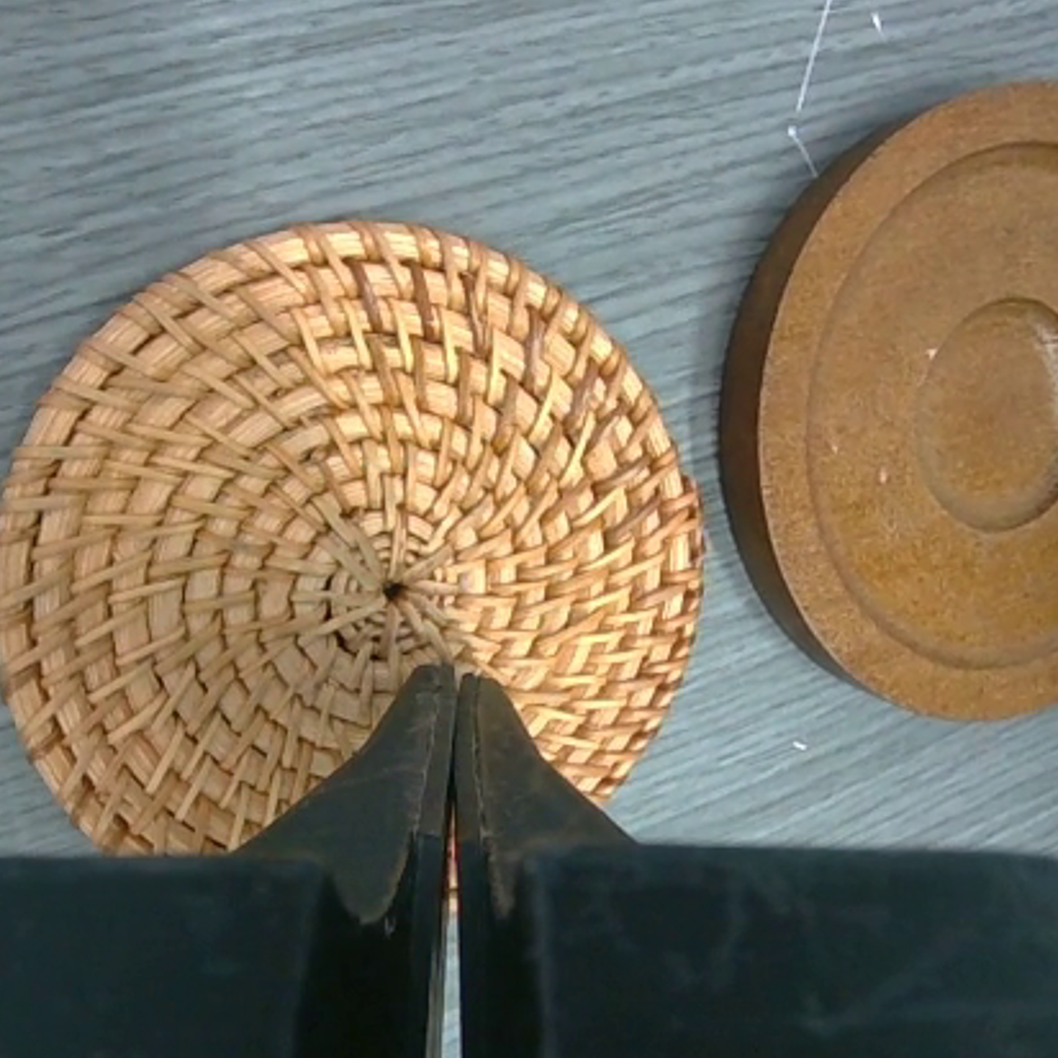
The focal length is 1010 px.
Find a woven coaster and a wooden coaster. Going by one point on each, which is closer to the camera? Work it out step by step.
Woven coaster: at (350, 455), depth ≈ 14.3 cm
Wooden coaster: at (984, 414), depth ≈ 17.6 cm
Comparison: 14.3 < 17.6
Closer: woven coaster
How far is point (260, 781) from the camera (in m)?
0.147
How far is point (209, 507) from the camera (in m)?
0.138
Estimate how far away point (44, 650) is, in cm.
13.3
